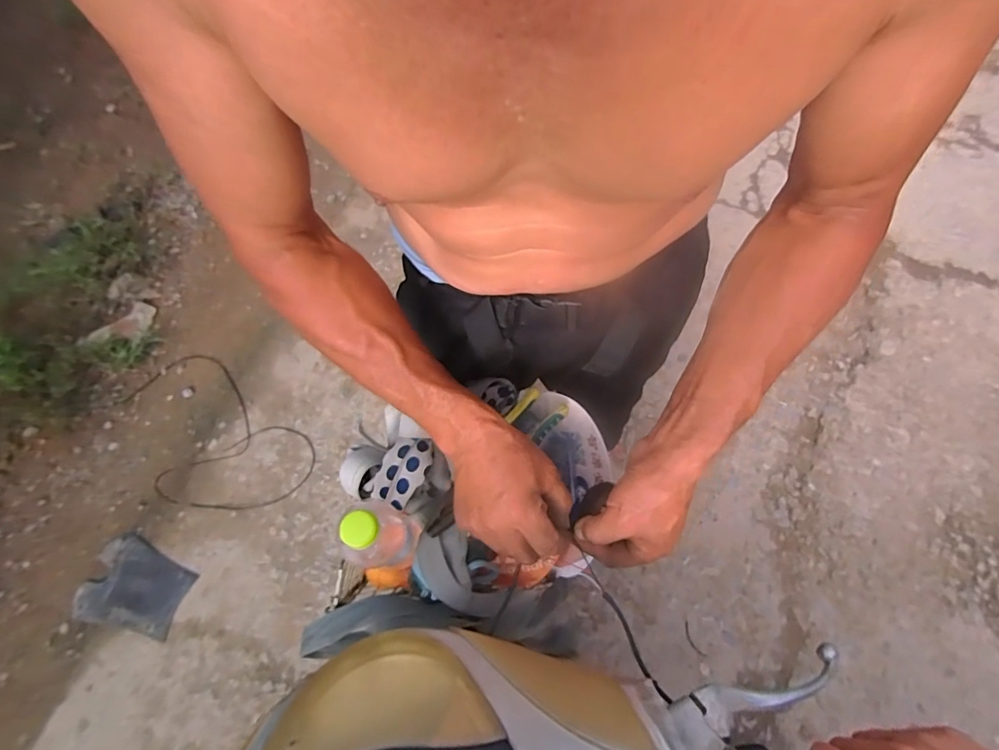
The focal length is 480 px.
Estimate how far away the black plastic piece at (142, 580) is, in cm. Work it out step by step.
Opposite edges: (138, 533), (90, 624)
Physical size ≈ 27.9 cm
Size in pixels = √((138 - 90)² + (624 - 533)²) = 103 px
Distance from the camera = focal length × physical size / size in pixels = 480 × 27.9 / 103 = 130.0 cm
